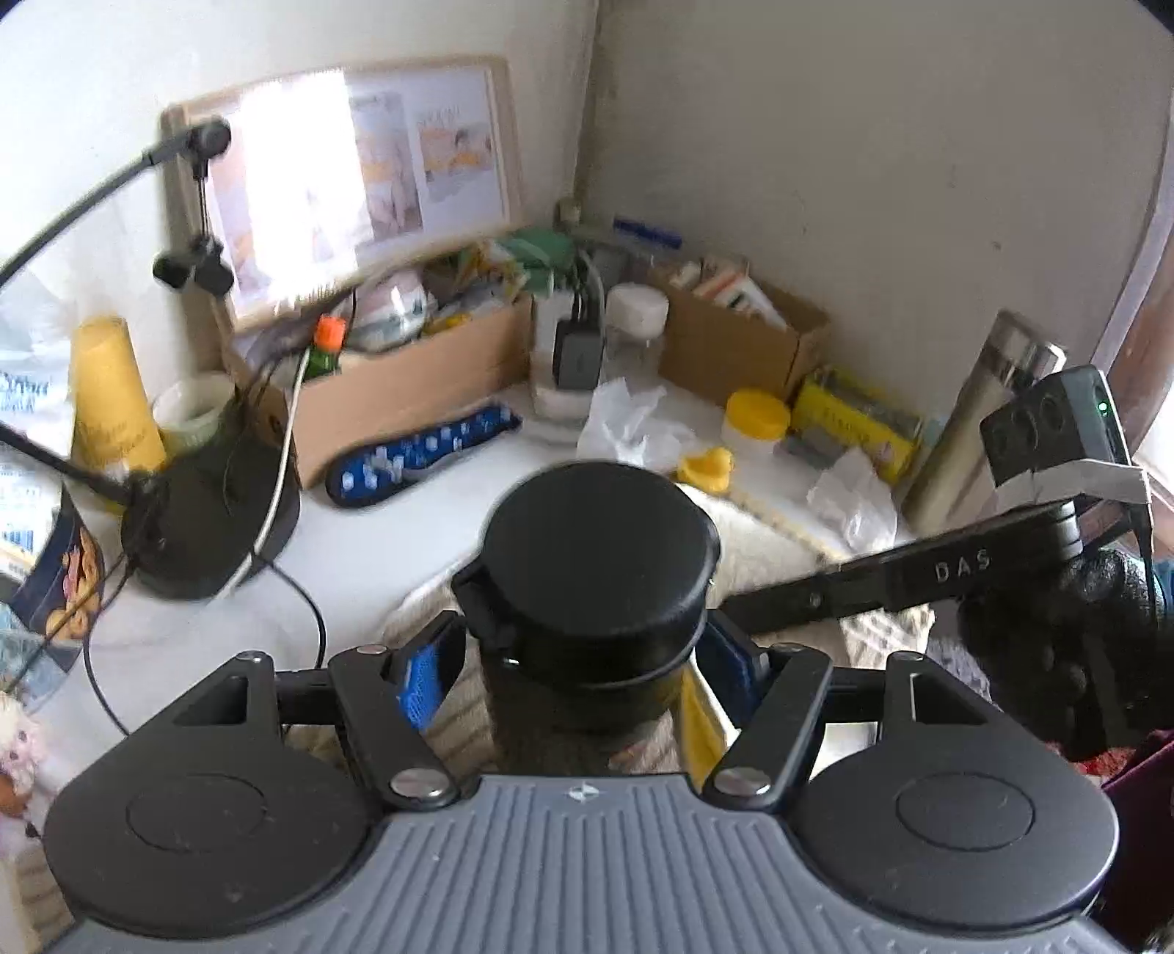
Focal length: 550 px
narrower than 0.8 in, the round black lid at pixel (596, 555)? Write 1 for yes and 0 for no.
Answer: 0
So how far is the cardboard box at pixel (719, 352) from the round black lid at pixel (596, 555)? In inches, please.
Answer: Approx. 19.8 in.
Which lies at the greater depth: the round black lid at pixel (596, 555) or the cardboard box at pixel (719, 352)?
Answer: The cardboard box.
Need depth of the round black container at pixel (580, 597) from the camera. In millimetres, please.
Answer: Approx. 105 mm.
